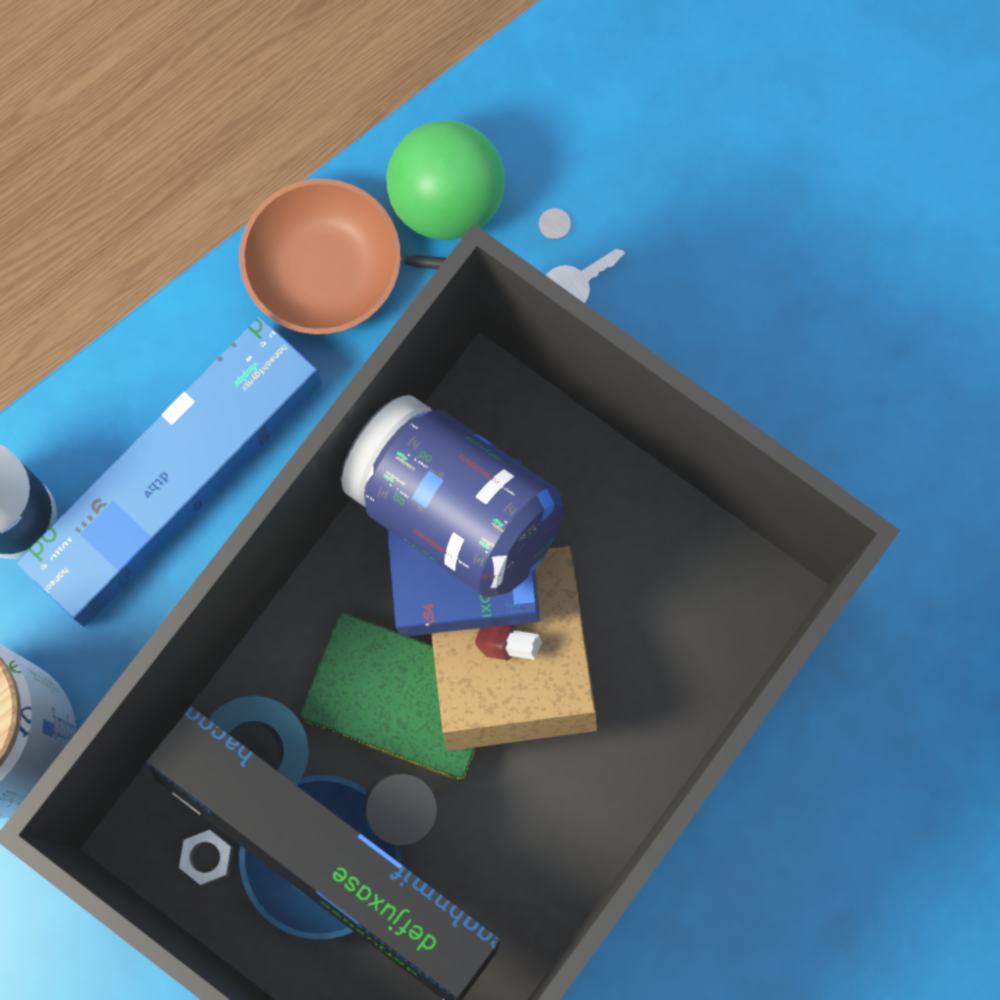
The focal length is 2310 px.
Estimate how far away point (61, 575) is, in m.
1.258
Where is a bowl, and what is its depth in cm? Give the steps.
Position in the image: (319, 256)
Opposite edges: (239, 256), (399, 256)
Apparent span = 399 - 239 = 160 px
Physical span: about 9.0 cm
Depth = focal length * physical span / apparent span = 2310 * 9.0 / 160 = 129.9 cm
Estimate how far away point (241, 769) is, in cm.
115.7
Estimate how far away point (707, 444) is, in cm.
119.6
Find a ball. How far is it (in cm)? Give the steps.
Position in the image: (445, 179)
Opposite edges: (446, 121), (446, 239)
Apparent span = 239 - 121 = 118 px
Physical span: about 6.5 cm
Depth = focal length * physical span / apparent span = 2310 * 6.5 / 118 = 127.2 cm
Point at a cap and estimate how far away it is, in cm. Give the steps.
Position in the image: (399, 809)
Opposite edges: (363, 809), (435, 809)
Apparent span = 435 - 363 = 72 px
Physical span: about 3.8 cm
Depth = focal length * physical span / apparent span = 2310 * 3.8 / 72 = 121.9 cm
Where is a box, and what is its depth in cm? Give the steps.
Position in the image: (170, 472)
Opposite edges: (49, 595), (292, 346)
Apparent span = sqrt((292 - 49)^2 + (595 - 346)^2) = 348 px
Physical span: about 19.0 cm
Depth = focal length * physical span / apparent span = 2310 * 19.0 / 348 = 126.1 cm
